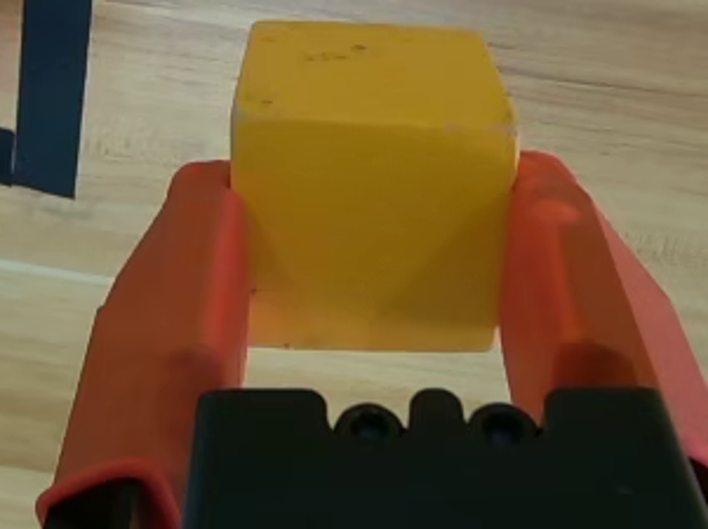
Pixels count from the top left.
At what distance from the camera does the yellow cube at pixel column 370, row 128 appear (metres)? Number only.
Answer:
0.128
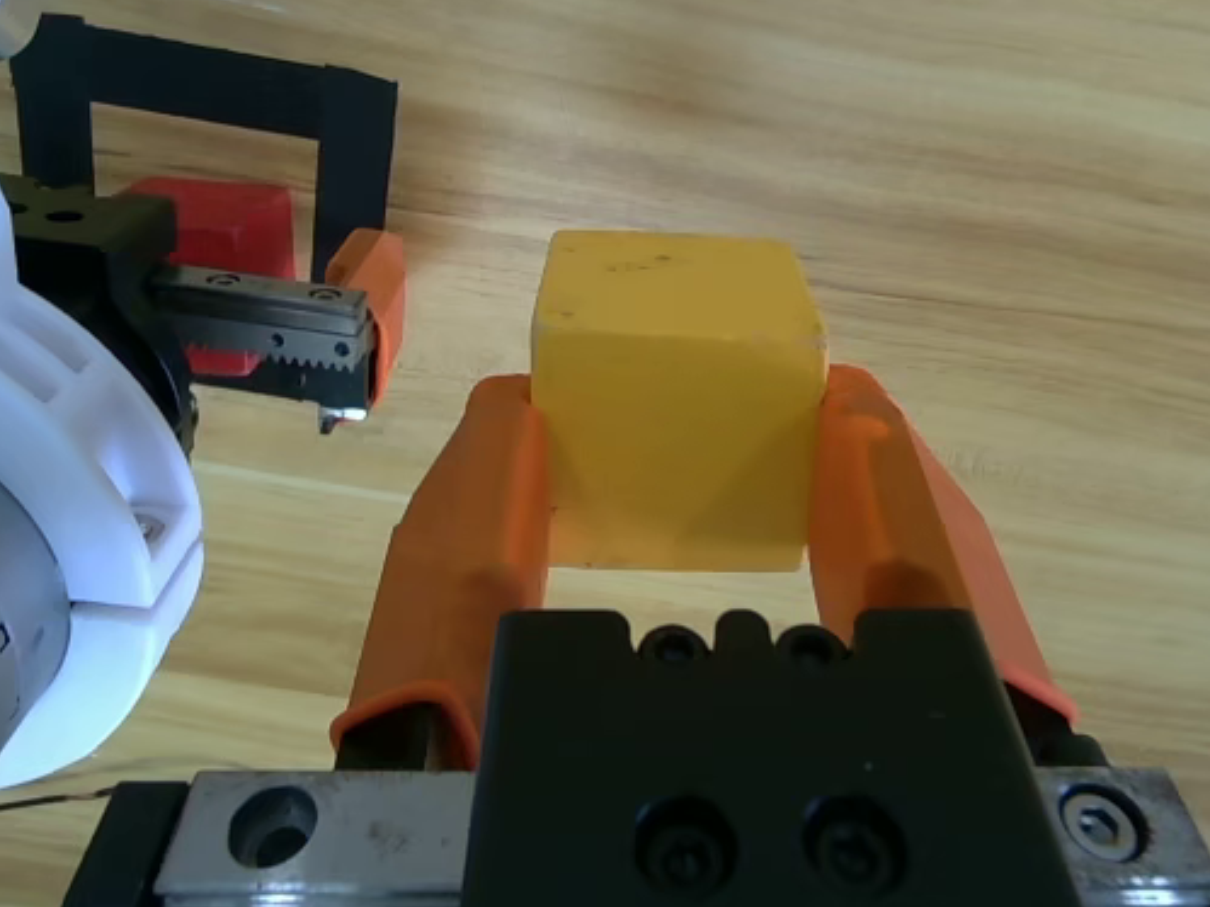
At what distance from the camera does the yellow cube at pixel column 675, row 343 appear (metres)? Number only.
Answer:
0.129
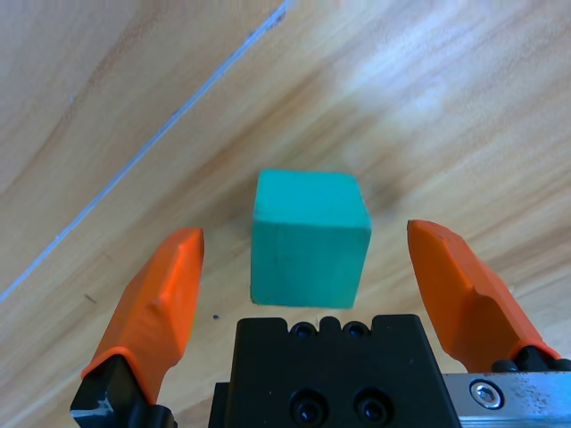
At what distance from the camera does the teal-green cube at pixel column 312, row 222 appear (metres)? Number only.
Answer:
0.118
